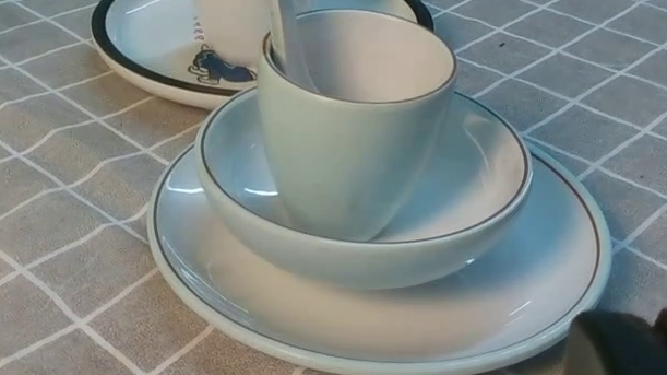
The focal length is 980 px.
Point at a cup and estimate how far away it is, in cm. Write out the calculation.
Pixel: (350, 133)
Endpoints: (259, 112), (439, 136)
Apparent size = √((439 − 259)² + (136 − 112)²) = 182 px
Actual size ≈ 6.6 cm
Depth = focal length × actual size / apparent size = 980 × 6.6 / 182 = 35.5 cm
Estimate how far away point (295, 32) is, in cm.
37.4
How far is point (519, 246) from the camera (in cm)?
39.5
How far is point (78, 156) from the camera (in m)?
0.464
